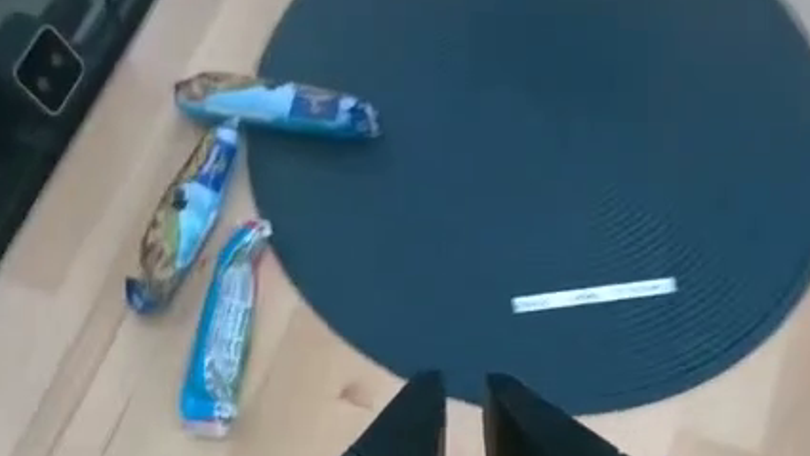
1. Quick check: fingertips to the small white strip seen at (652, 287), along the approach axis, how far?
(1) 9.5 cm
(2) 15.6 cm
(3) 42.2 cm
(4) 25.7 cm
(4)
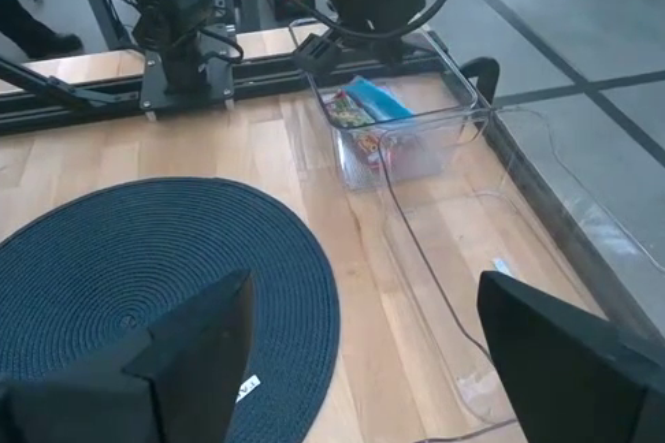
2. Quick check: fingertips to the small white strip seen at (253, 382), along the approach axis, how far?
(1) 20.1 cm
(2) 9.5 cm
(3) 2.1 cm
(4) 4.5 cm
(1)
